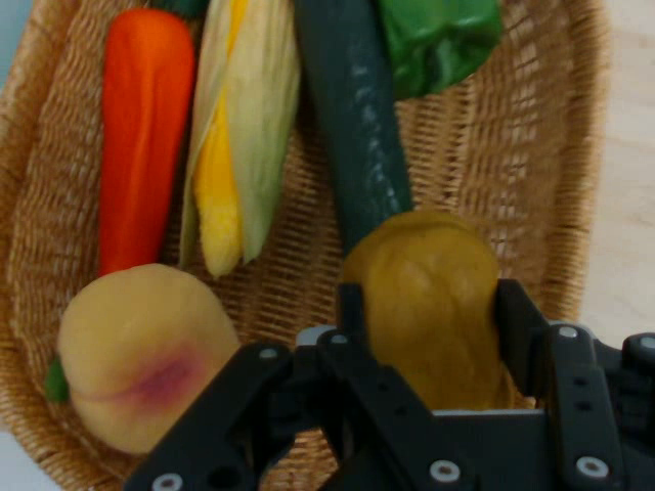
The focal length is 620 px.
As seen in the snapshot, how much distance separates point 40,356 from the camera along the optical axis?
30.0 centimetres

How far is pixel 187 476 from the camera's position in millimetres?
101

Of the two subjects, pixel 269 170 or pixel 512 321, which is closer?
pixel 512 321

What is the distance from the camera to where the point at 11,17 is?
0.351 meters

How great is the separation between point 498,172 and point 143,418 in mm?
221

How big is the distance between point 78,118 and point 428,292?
225 mm

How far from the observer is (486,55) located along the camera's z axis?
335 mm

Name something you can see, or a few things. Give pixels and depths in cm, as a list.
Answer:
- long dark cucumber (353, 114): 29.9 cm
- carrot (144, 134): 30.6 cm
- green pepper (440, 35): 30.8 cm
- fruit (425, 277): 18.3 cm

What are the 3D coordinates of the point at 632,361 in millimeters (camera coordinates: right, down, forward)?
(71, 27, 146)

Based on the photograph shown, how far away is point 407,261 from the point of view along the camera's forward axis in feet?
0.608

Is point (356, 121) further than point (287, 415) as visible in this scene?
Yes

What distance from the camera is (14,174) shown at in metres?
0.298

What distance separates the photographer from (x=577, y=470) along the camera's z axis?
95mm

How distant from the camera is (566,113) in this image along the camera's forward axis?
30.4cm

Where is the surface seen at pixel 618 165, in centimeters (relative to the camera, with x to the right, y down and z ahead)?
(16.9, -4.6, 36.3)

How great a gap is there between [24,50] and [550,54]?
0.853ft

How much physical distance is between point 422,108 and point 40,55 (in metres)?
0.201

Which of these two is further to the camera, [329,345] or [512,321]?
[512,321]
